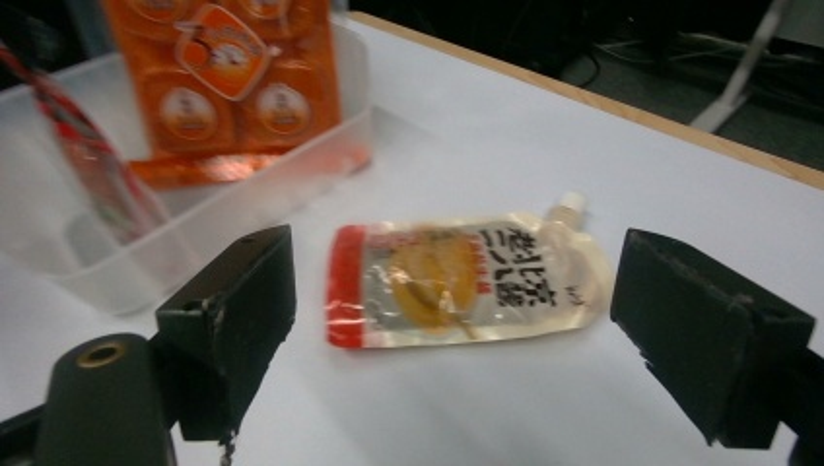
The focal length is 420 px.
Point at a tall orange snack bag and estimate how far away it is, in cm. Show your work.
Position in the image: (230, 59)
Opposite edges: (137, 94), (334, 72)
Size in pixels = sqrt((334 - 137)^2 + (94 - 72)^2) = 198 px
Actual size ≈ 14.0 cm
Distance = focal length * actual size / size in pixels = 420 * 14.0 / 198 = 29.7 cm
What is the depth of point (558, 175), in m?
0.317
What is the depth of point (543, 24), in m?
1.417
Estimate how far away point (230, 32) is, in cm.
28.4
